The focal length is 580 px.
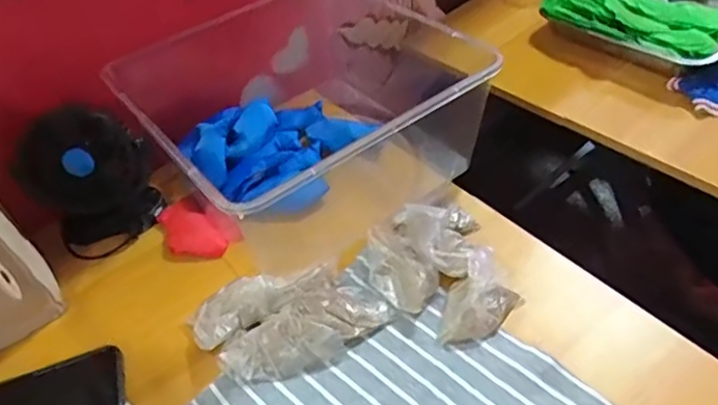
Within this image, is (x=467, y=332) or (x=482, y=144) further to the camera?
(x=482, y=144)

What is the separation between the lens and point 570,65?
33.08 inches

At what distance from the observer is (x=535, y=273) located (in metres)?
0.549

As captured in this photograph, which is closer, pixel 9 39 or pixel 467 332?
pixel 467 332

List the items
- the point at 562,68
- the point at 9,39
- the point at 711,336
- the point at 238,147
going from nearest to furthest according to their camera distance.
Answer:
the point at 9,39, the point at 238,147, the point at 562,68, the point at 711,336

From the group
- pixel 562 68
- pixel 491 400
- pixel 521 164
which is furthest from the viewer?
pixel 521 164

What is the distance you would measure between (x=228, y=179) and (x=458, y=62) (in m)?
0.406

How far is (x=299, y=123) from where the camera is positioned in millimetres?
704

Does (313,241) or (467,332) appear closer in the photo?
(467,332)

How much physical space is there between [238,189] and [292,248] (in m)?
0.092

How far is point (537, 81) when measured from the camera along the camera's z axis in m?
0.886

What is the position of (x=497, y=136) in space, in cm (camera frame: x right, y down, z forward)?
(33.4, -15.9, 139.4)

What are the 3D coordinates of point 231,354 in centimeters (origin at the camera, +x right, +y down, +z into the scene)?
(-10.8, 12.9, 48.9)

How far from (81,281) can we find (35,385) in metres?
0.123

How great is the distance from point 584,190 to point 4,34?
45.89 inches

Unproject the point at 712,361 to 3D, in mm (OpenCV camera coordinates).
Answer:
(280, 126, 458)

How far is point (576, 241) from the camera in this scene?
140.1 centimetres

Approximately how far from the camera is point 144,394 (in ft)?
1.612

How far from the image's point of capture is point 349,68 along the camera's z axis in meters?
0.893

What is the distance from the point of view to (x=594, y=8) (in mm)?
831

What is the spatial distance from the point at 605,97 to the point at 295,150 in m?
0.447

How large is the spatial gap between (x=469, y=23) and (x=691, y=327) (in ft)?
2.479

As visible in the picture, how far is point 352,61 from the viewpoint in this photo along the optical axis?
88.8 cm
